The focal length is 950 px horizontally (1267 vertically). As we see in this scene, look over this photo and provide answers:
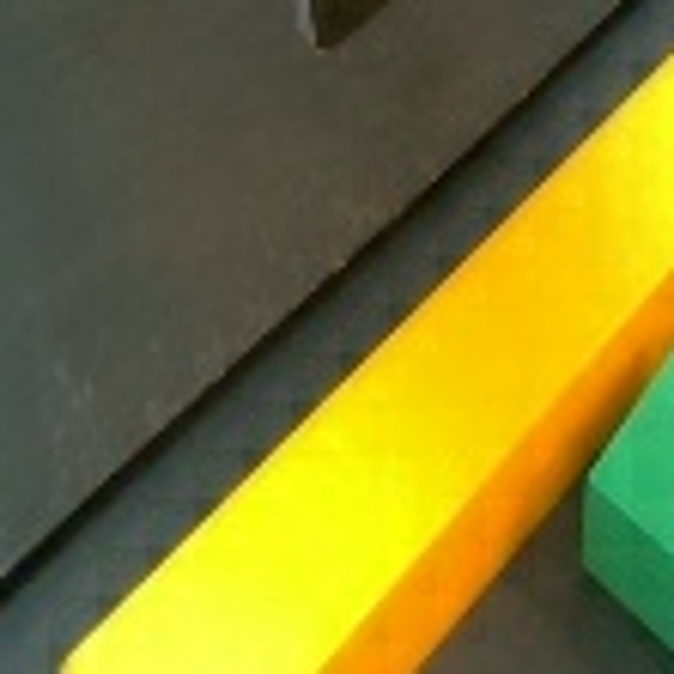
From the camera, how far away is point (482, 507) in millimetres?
205

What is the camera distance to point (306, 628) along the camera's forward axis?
0.623 ft

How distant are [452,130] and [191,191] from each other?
80mm

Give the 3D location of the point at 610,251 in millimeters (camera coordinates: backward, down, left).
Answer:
(-224, -15, -66)

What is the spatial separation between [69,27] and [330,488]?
110 mm

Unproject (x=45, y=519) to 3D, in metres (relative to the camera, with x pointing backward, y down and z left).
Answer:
(-0.242, 0.033, 0.070)

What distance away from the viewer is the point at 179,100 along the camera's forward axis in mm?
254

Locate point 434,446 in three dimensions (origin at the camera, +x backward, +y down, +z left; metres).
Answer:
(-0.205, 0.018, -0.021)

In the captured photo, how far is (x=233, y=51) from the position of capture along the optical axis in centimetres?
25.9

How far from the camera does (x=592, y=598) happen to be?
0.727ft

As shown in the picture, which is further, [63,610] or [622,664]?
[63,610]

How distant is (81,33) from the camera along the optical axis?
244 millimetres

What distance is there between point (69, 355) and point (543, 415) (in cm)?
11.7

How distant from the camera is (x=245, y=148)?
261 mm

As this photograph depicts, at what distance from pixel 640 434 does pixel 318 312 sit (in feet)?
0.34

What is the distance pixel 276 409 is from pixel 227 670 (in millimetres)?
81

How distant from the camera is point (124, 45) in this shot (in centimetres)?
24.8

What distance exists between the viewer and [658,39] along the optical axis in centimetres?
31.1

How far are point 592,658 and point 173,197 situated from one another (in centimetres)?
13.6
